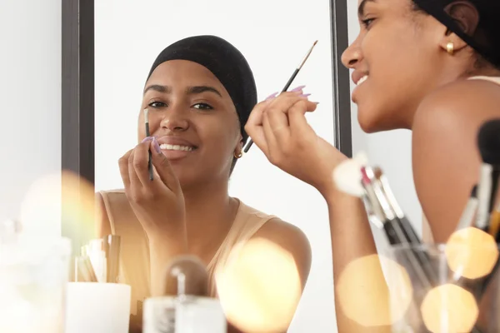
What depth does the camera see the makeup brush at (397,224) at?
Approximately 105.5 cm.
